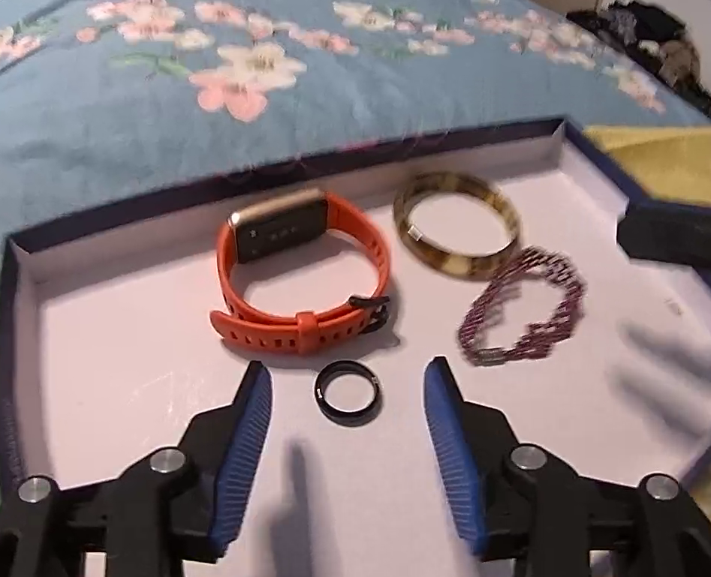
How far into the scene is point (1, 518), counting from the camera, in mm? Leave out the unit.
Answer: 55
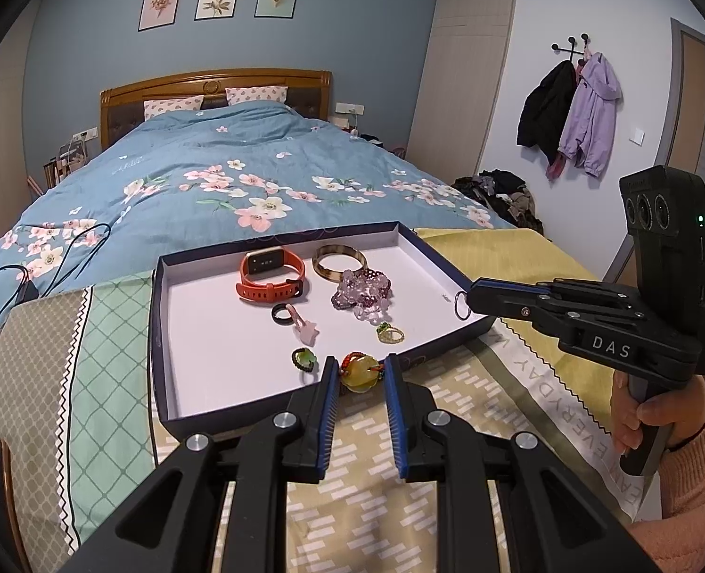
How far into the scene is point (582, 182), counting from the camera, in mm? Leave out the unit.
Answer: 1172
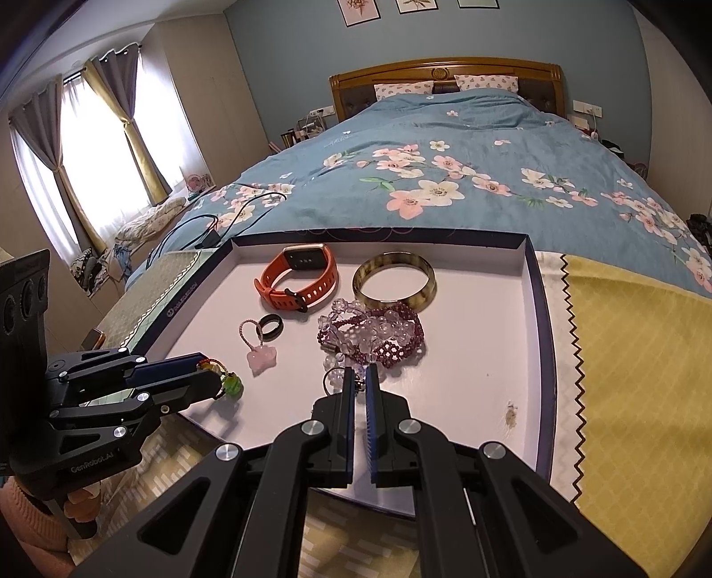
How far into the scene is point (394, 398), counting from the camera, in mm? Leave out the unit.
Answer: 99
